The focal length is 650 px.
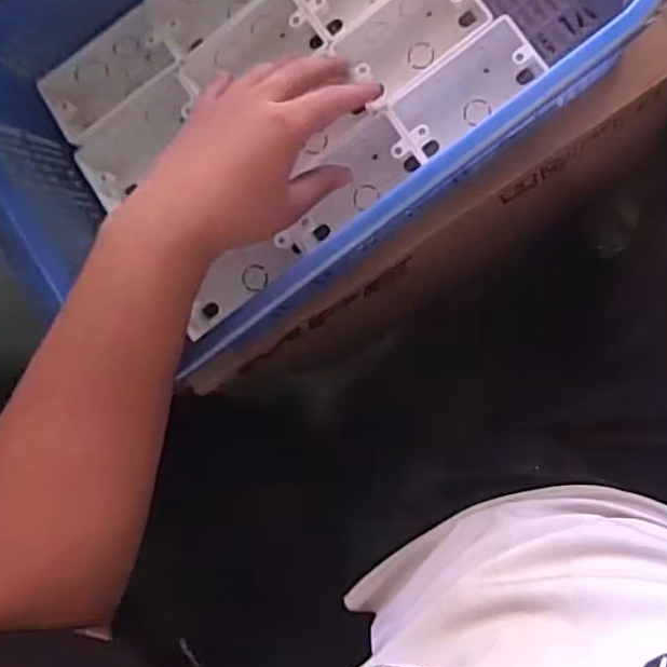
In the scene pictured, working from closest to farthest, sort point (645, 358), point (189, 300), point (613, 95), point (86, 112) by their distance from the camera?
1. point (189, 300)
2. point (613, 95)
3. point (645, 358)
4. point (86, 112)

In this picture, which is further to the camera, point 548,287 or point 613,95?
point 548,287

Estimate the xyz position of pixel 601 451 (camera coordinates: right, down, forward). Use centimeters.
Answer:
(22.6, 9.8, 51.5)

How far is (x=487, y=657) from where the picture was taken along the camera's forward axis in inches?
12.43

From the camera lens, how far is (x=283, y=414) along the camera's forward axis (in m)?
0.681

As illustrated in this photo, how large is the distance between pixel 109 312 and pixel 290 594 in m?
0.377

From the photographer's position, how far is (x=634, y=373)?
51.0 cm

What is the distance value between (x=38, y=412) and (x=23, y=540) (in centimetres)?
6.3

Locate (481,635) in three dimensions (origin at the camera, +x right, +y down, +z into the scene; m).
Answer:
(0.077, 0.151, 0.327)

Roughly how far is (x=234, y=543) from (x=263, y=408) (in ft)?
0.412

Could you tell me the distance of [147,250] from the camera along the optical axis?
0.383 m

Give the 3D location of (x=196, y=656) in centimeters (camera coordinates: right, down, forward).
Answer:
(-10.6, 27.0, 59.5)

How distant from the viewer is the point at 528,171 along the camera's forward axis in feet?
1.588

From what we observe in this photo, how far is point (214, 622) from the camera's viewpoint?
61.4cm

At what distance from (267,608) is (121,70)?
0.488 meters

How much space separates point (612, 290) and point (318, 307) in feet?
0.812

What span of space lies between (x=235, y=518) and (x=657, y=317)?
42.2 cm

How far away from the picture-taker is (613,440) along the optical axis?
512mm

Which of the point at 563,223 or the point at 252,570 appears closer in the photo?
the point at 563,223

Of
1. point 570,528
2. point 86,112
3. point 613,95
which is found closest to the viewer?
point 570,528

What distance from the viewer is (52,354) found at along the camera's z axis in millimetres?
373

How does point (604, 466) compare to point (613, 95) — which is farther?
point (604, 466)

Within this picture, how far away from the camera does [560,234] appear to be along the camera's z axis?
1.742 ft
